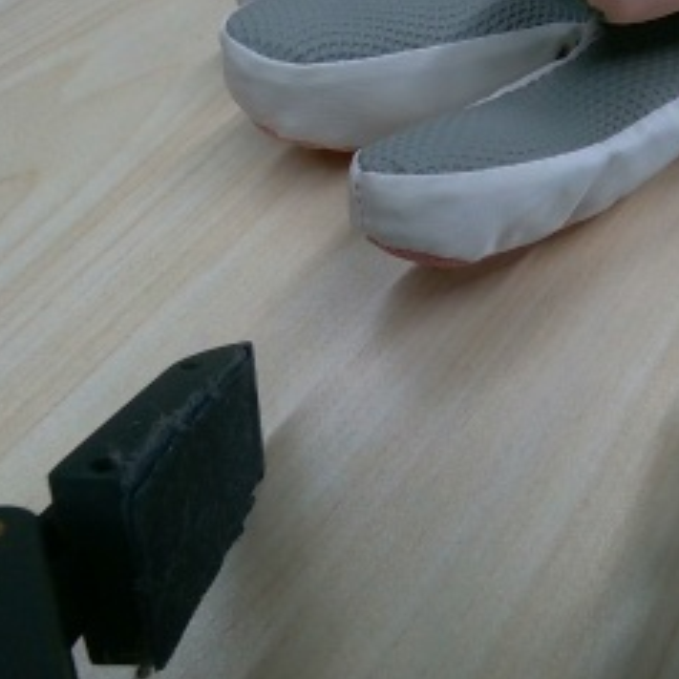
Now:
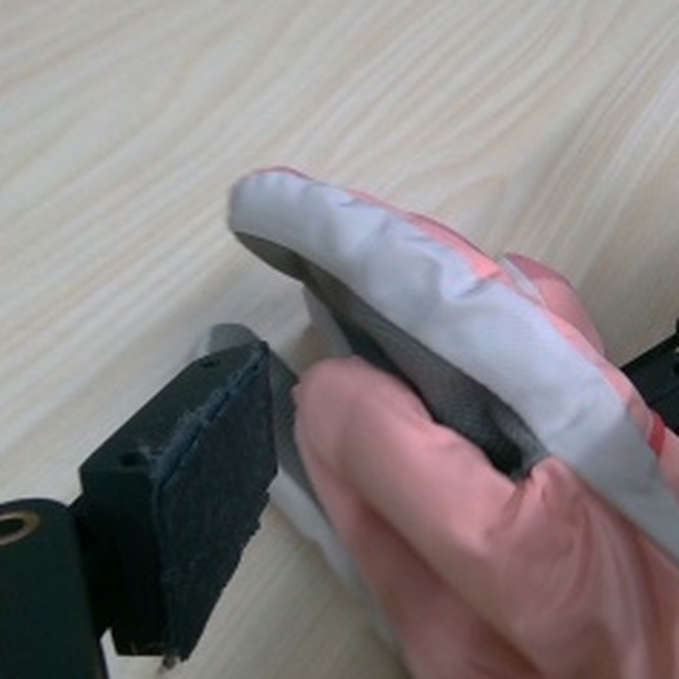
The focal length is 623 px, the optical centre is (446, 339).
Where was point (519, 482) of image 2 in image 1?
moved
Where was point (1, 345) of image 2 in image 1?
out of view
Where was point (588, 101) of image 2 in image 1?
out of view
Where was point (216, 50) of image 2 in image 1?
out of view
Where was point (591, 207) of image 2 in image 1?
out of view
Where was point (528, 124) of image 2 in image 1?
out of view
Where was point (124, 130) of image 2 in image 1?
out of view
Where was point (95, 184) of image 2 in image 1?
out of view
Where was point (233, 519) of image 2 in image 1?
on the gripper
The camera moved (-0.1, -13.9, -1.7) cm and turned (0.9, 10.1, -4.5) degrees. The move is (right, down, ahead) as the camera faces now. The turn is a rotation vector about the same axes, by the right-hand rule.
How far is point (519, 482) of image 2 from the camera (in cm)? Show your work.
Match in image 1: it moved, so can't triangulate
Depth ≈ 11.8 cm
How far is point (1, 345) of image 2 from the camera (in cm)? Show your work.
Match in image 1: out of view, so can't triangulate
Depth ≈ 18.1 cm
